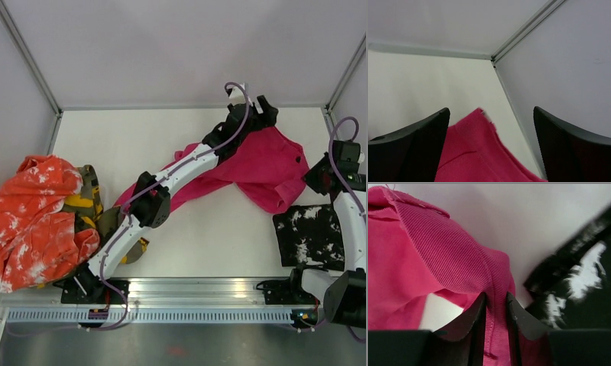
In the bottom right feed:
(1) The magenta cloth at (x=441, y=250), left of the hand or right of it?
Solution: left
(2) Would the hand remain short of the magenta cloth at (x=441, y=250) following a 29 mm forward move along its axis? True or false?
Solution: False.
